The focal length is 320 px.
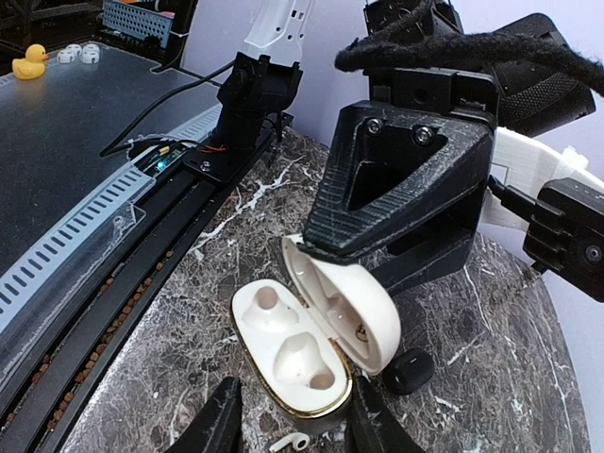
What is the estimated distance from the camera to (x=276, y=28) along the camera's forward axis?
0.325 meters

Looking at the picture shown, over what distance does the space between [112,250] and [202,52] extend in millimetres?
511

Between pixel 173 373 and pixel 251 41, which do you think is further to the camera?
pixel 251 41

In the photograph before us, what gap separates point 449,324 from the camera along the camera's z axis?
1.250 ft

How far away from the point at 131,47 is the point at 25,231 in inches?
22.61

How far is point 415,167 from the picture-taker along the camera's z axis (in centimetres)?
12.0

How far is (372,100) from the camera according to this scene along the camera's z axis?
0.147 meters

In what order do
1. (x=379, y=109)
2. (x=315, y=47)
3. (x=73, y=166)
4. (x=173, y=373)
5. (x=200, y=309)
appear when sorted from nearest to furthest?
(x=379, y=109)
(x=173, y=373)
(x=200, y=309)
(x=73, y=166)
(x=315, y=47)

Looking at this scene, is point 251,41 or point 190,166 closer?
point 251,41

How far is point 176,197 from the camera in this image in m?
0.350

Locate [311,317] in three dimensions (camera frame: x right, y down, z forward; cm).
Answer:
(0.6, 2.7, 9.5)

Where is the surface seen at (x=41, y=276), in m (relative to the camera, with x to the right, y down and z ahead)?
(-0.215, 0.042, 0.218)

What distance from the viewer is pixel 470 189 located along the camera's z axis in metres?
0.108

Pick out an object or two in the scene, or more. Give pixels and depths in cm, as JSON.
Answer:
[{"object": "white earbud", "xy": [291, 441], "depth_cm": 21.2}, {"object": "white charging case", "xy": [293, 354], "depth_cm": 8.7}, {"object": "dark earbud", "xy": [408, 370], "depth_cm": 27.7}]

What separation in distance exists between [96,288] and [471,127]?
0.285 m

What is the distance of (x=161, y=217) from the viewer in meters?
0.327

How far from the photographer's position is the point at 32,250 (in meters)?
0.227
